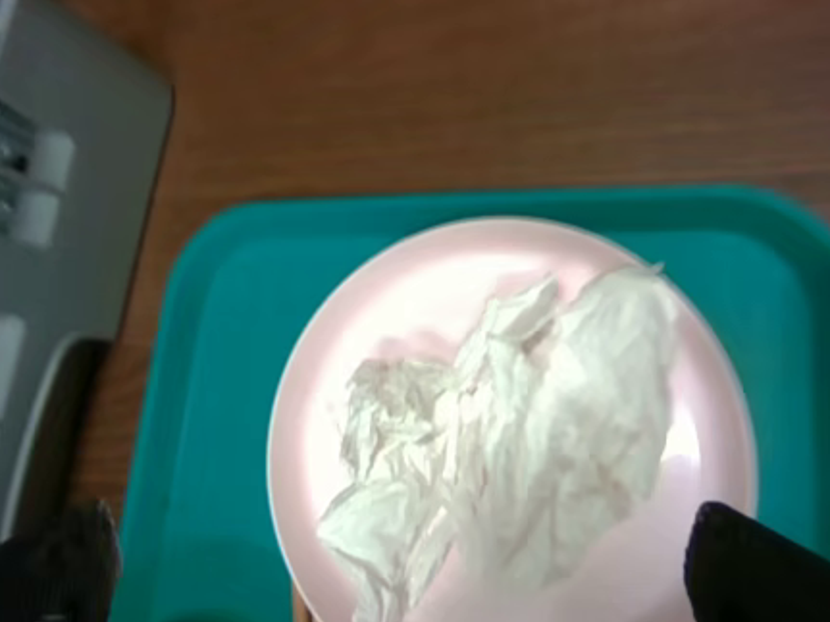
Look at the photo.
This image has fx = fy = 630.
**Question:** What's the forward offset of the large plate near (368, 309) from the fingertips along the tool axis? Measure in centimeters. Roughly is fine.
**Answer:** 18 cm

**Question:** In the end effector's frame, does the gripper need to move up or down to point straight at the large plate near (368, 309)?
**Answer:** Down

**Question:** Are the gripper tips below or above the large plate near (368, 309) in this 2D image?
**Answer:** Below

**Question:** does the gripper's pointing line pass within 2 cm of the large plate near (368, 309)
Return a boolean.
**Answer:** False

